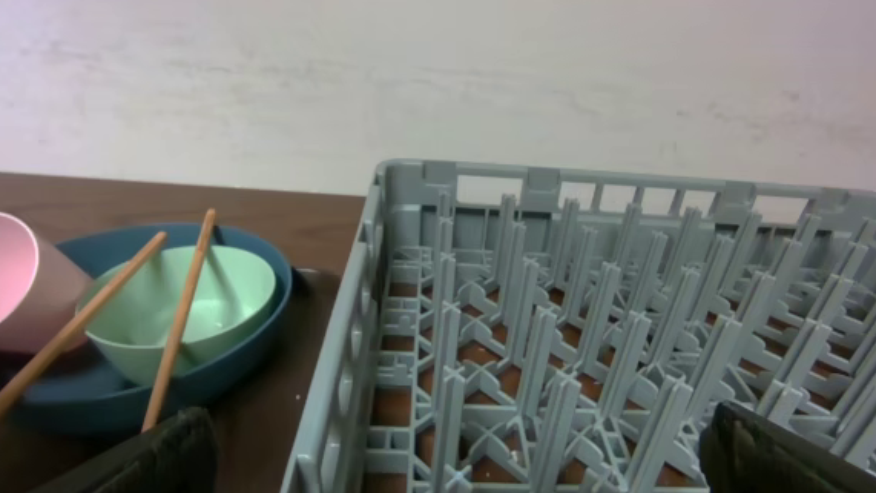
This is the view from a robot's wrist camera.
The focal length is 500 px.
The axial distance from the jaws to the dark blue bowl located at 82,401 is 124 millimeters.
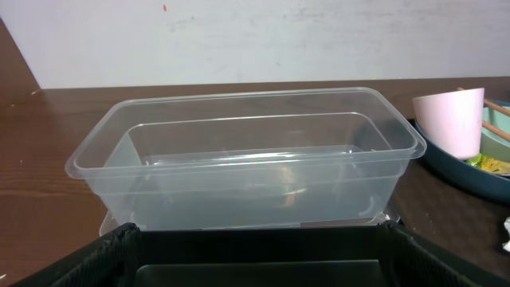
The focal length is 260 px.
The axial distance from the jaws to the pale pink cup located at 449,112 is 221 millimeters.
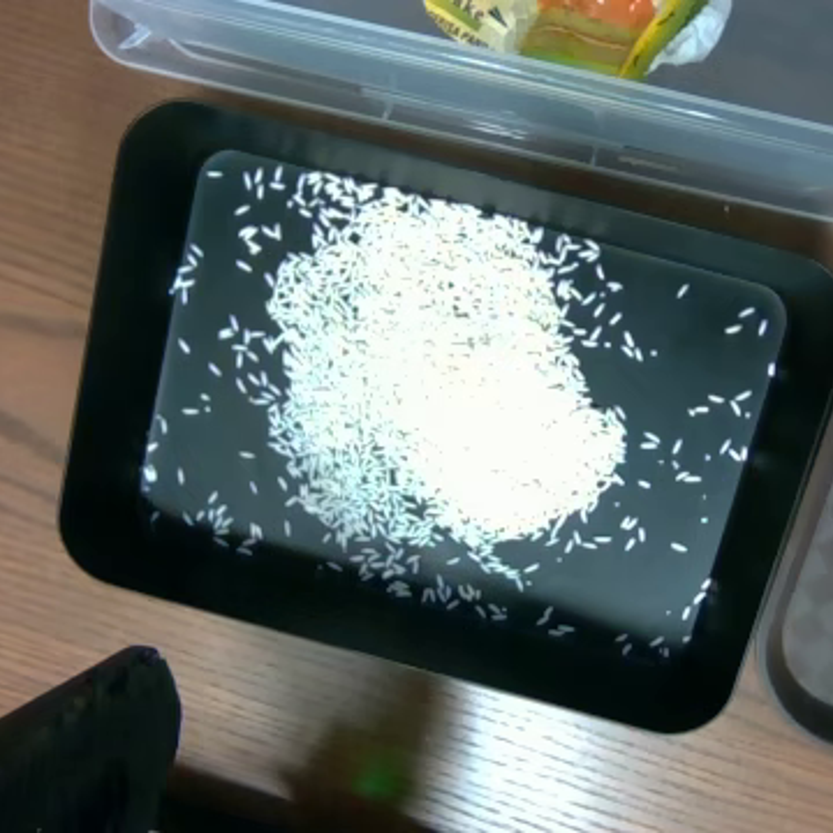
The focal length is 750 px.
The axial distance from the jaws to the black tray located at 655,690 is 160 millimeters.
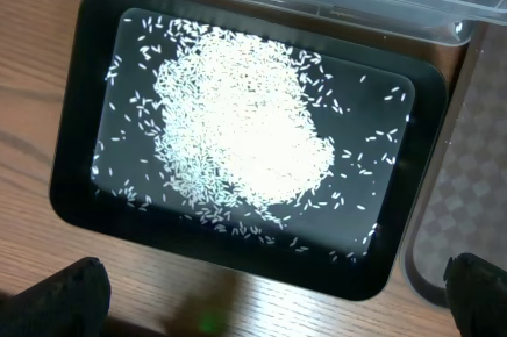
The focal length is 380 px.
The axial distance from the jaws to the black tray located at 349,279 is 160 millimeters.
